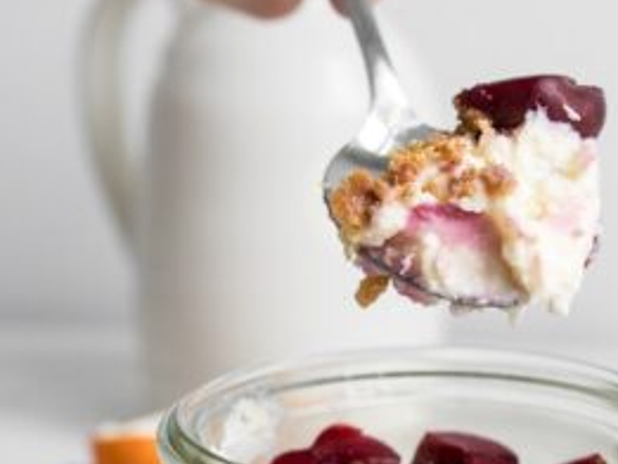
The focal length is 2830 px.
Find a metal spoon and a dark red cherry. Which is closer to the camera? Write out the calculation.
Metal spoon: at (380, 119), depth ≈ 50.1 cm
Dark red cherry: at (533, 98), depth ≈ 43.3 cm
Depths: 43.3 < 50.1
Answer: dark red cherry
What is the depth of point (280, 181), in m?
0.69
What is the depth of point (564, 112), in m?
0.43
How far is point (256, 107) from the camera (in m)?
0.69
